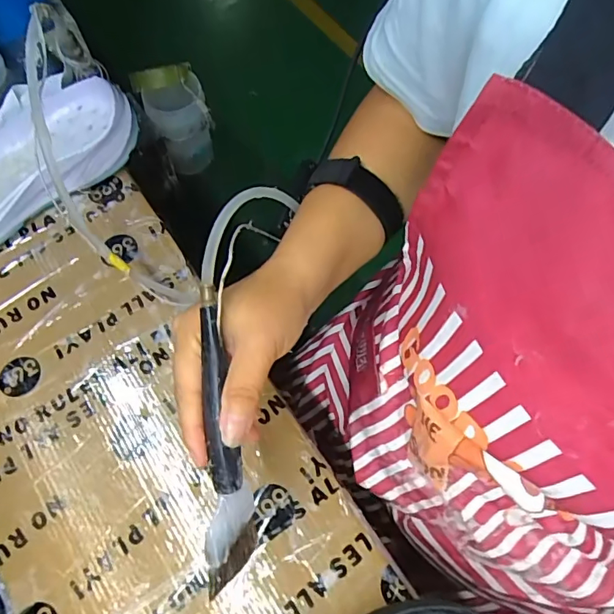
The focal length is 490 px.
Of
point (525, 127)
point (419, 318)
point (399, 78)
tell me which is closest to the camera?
point (525, 127)

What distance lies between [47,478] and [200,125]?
44.2 cm

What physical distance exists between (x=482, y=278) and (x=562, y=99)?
74 mm

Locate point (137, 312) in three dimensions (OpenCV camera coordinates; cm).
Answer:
(-14.6, 0.4, 41.2)

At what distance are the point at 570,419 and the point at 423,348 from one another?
0.083 m

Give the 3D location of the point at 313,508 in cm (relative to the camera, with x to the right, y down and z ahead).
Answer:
(0.4, 14.4, 35.2)

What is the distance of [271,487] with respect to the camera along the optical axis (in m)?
0.358

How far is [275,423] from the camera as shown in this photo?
37.5 cm

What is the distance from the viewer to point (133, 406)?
0.379m

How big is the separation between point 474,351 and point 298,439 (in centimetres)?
18.6

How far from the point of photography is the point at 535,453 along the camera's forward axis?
21.3 centimetres

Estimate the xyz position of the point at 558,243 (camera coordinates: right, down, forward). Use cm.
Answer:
(9.3, -2.4, 18.8)

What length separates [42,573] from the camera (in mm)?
332

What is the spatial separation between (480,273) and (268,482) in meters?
0.226

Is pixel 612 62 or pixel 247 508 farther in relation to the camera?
pixel 247 508

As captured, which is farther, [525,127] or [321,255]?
[321,255]

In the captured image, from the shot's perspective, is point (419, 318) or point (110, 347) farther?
point (110, 347)

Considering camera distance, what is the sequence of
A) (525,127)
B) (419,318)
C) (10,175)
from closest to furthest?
(525,127)
(419,318)
(10,175)

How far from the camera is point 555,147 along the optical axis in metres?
0.187

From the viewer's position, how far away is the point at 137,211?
1.469ft

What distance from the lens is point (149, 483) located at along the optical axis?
357 millimetres

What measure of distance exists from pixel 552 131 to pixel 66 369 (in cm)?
37.1

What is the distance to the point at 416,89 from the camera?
0.308 m
